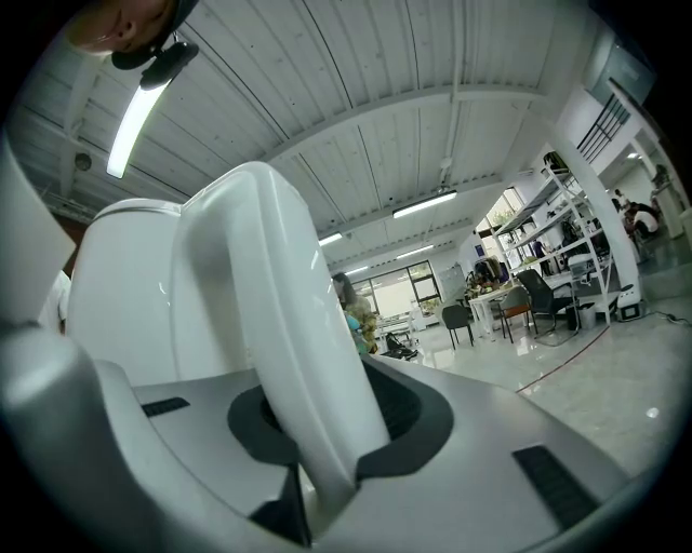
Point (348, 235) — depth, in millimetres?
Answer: 3954
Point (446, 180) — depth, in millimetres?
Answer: 2632
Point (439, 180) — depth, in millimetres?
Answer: 2546
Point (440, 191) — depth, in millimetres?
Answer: 2742
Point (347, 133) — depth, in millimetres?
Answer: 1589
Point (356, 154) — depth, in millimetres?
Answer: 1908
